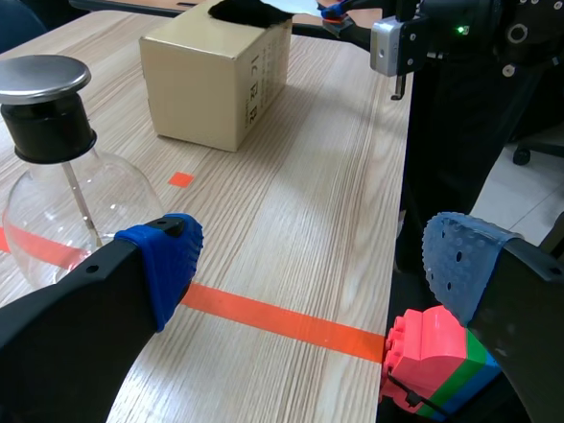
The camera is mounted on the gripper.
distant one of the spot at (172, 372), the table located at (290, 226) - the table located at (290, 226)
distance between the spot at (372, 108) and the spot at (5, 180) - 41 centimeters
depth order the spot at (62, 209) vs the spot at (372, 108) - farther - the spot at (372, 108)
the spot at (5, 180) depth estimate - 36 centimeters
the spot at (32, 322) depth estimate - 6 centimeters
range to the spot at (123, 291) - 9 centimeters
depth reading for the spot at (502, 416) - 21 centimeters
